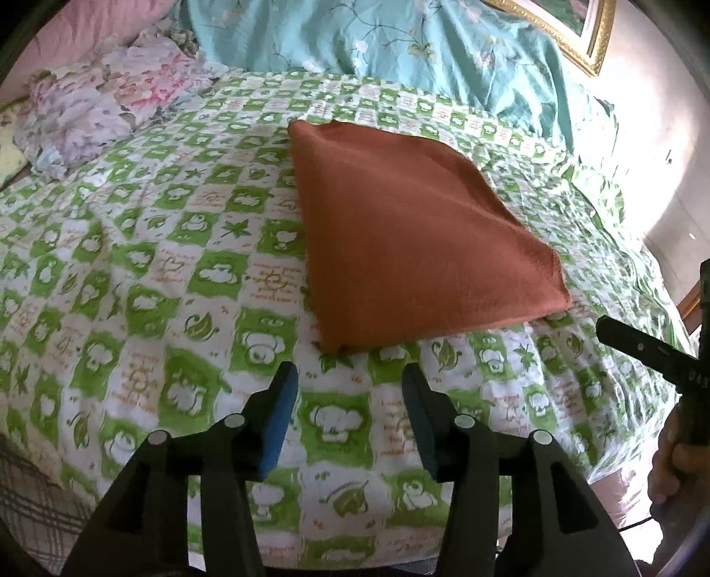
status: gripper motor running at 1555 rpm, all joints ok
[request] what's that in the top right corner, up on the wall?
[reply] it's part of a picture in an ornate gold frame.
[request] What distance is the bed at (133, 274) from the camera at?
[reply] 16.0 centimetres
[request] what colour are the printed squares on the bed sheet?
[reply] the printed squares are green.
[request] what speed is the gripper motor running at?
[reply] the gripper motor is running at 1555 rpm.
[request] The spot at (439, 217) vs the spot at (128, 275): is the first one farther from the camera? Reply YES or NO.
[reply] YES
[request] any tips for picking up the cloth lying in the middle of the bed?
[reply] pinch a corner and lift gently
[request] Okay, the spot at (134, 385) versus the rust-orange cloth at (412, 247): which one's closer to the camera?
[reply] the spot at (134, 385)
